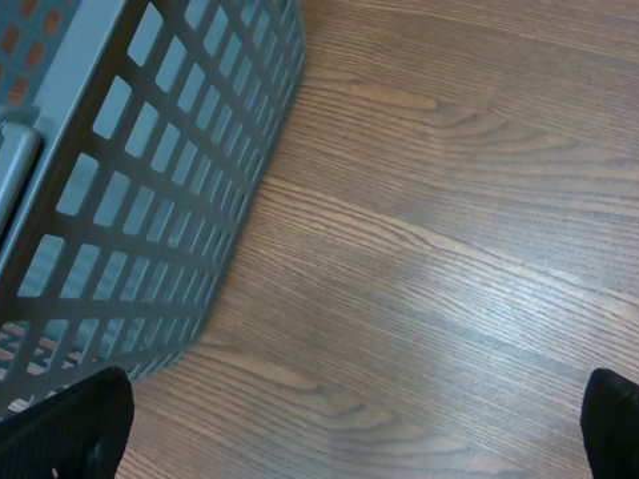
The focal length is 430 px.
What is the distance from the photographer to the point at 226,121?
292 mm

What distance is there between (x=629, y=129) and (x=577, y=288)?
0.502ft

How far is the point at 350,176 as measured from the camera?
16.19 inches

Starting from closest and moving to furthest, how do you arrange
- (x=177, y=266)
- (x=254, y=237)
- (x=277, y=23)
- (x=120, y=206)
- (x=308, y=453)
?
(x=120, y=206) < (x=177, y=266) < (x=277, y=23) < (x=308, y=453) < (x=254, y=237)

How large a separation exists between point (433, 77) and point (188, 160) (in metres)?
0.27

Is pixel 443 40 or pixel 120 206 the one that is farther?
pixel 443 40

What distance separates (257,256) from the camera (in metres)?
0.41

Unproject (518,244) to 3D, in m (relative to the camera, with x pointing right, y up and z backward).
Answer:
(0.175, -0.004, -0.367)

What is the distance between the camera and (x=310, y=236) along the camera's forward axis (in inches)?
16.05

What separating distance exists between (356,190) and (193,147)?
0.592 feet

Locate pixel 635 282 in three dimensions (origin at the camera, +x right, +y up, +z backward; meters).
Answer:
(0.265, -0.036, -0.342)

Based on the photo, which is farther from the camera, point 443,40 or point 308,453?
point 443,40

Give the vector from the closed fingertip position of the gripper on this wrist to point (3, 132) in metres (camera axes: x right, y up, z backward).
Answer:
(-0.105, 0.068, -0.047)

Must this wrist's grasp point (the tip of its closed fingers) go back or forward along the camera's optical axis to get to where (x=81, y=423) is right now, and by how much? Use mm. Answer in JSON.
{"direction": "back", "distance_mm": 17}

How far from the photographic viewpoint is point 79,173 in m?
0.19

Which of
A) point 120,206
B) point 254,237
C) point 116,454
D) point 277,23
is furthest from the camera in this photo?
point 254,237

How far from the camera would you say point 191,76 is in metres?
0.24

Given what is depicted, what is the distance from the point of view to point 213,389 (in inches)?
15.69

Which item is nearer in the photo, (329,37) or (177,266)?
(177,266)

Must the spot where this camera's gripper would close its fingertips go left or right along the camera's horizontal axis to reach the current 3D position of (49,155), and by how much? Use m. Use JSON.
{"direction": "left", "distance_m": 0.096}

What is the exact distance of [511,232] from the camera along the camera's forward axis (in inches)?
14.59

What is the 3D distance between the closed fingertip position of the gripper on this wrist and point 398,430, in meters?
0.30

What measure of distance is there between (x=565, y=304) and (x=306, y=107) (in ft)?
0.99

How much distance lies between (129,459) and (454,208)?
37.3 cm

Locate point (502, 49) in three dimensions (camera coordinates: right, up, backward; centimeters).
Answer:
(17.7, 18.4, -40.5)

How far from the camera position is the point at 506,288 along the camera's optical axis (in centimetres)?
36.3

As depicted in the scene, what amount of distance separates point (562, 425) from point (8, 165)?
39.1 cm
